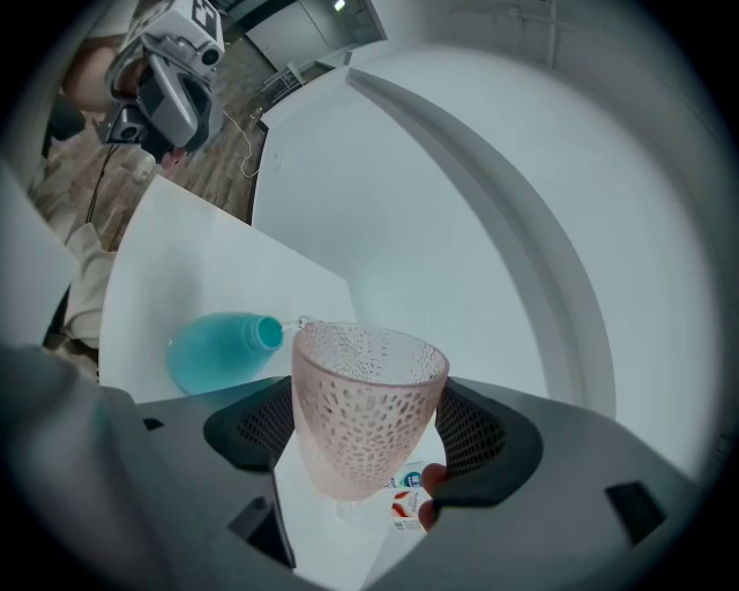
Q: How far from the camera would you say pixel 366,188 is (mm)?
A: 827
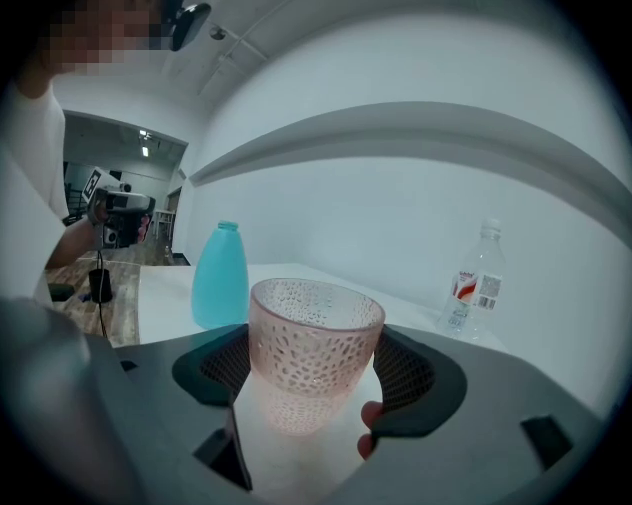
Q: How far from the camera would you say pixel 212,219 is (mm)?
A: 1557
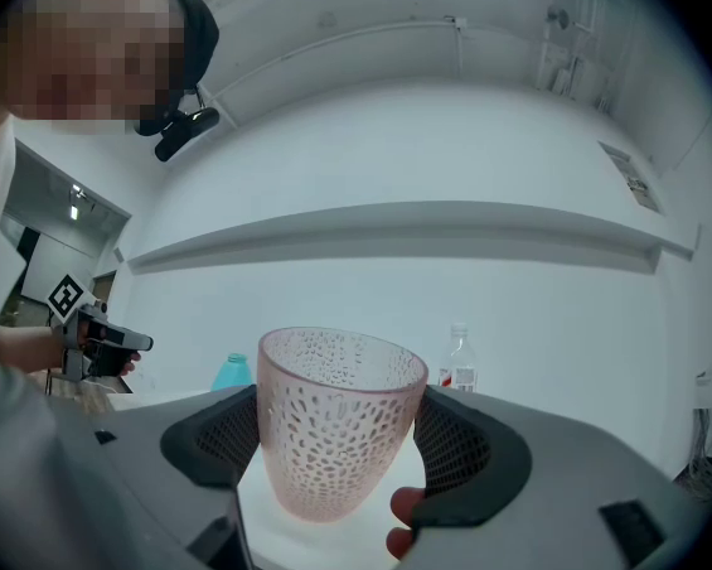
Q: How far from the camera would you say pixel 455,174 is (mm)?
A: 708
